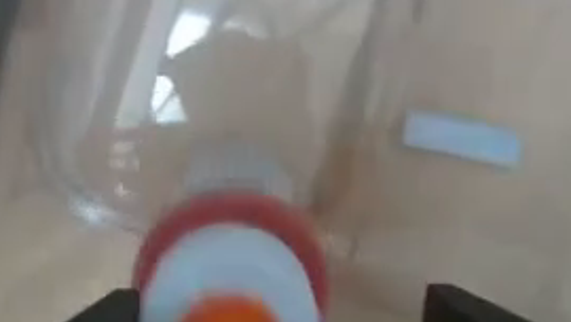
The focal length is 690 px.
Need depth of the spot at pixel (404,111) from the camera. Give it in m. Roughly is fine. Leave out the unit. 0.19
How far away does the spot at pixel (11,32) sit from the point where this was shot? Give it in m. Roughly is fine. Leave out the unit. 0.18
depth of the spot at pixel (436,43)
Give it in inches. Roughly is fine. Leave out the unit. 8
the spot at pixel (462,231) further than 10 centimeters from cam yep
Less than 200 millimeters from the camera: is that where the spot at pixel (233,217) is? yep
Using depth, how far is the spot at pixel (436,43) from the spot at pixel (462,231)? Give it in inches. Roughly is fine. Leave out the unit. 2
